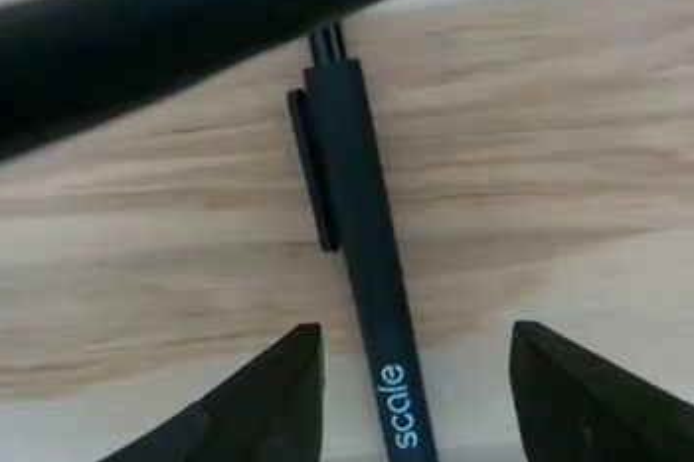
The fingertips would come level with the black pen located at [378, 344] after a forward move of 11 mm.
